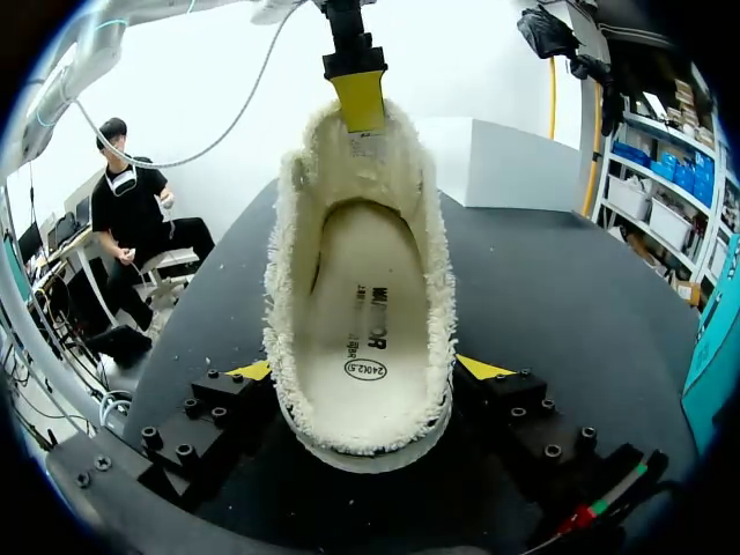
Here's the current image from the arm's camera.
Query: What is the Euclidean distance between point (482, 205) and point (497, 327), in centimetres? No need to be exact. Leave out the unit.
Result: 27
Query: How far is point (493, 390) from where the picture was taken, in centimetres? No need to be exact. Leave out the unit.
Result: 7
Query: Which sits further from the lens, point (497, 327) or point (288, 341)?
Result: point (497, 327)
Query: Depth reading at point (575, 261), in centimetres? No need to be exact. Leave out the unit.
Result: 22
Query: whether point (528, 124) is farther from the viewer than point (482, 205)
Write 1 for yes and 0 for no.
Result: 1
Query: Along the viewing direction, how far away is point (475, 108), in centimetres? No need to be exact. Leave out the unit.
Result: 120
